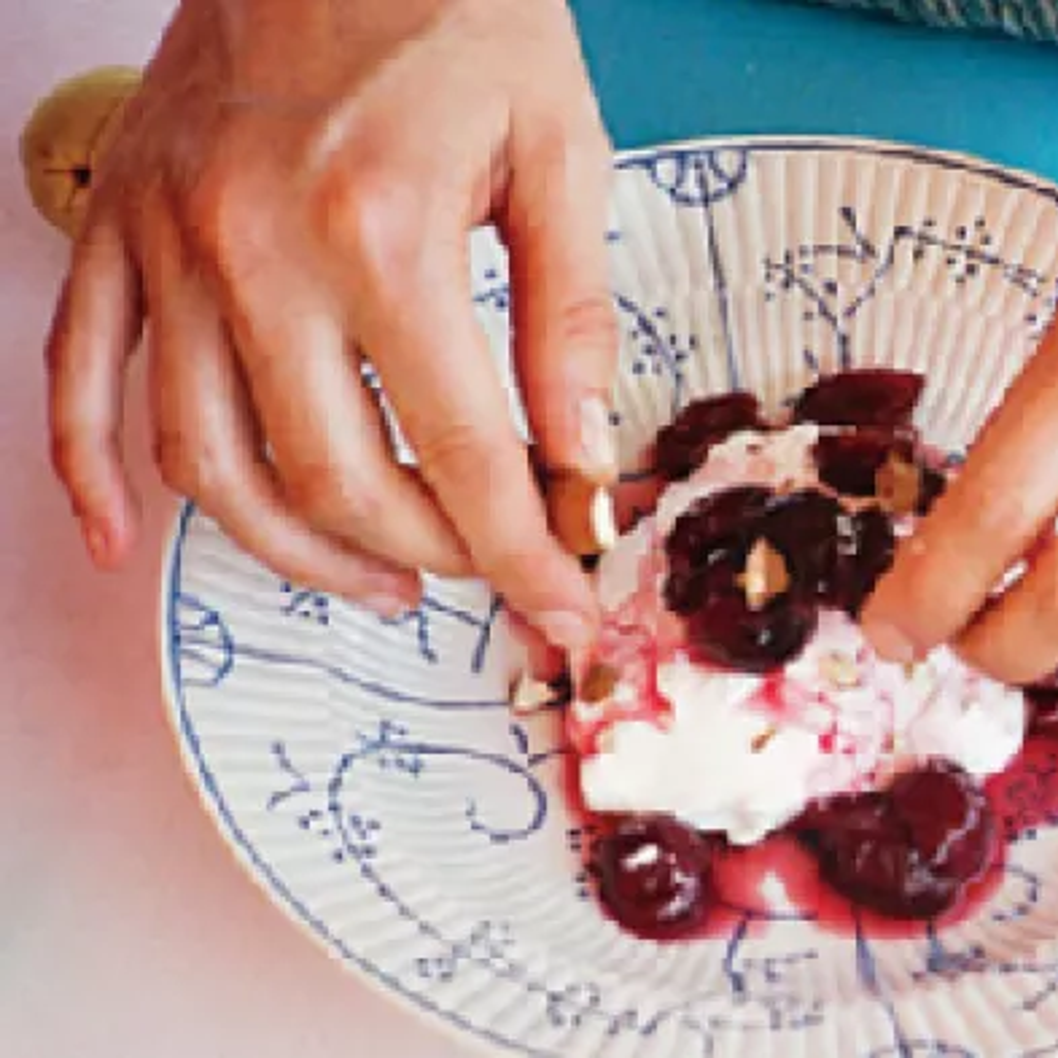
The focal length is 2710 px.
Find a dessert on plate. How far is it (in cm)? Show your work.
Position in the image: (790, 671)
Endpoints: (752, 397), (827, 887)
Span in pixels = sqrt((827 - 752)^2 + (887 - 397)^2) = 496 px
True span: about 10.0 cm
Depth = focal length * true span / span in pixels = 2710 * 10.0 / 496 = 54.6 cm
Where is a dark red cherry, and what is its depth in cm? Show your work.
Position in the image: (873, 857)
Endpoints: (814, 808), (943, 911)
Span in pixels = sqrt((943 - 814)^2 + (911 - 808)^2) = 165 px
True span: about 3.2 cm
Depth = focal length * true span / span in pixels = 2710 * 3.2 / 165 = 52.6 cm
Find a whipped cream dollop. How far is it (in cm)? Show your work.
Position in the image: (776, 712)
Endpoints: (598, 647), (1018, 749)
Span in pixels = sqrt((1018 - 598)^2 + (749 - 647)^2) = 432 px
True span: about 8.8 cm
Depth = focal length * true span / span in pixels = 2710 * 8.8 / 432 = 55.2 cm
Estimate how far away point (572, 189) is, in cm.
49.1
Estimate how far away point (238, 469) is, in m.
0.50
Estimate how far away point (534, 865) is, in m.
0.54
